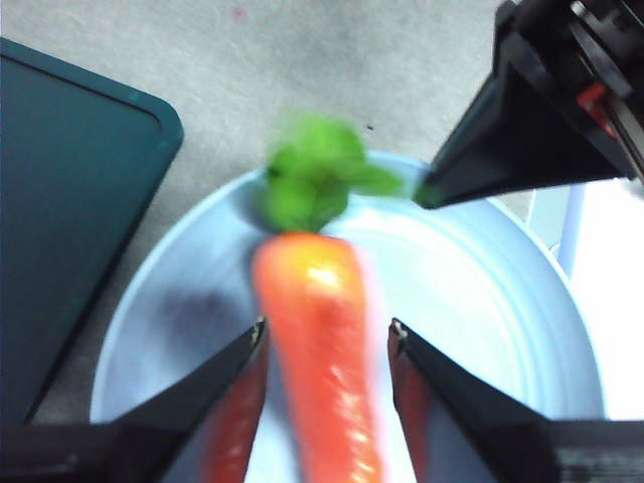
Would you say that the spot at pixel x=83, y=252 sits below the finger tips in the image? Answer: no
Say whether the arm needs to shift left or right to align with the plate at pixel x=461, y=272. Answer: right
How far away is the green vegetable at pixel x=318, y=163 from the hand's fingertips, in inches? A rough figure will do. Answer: 4
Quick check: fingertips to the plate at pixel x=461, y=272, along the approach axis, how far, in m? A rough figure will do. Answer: 0.14
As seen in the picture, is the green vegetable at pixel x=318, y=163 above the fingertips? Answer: yes
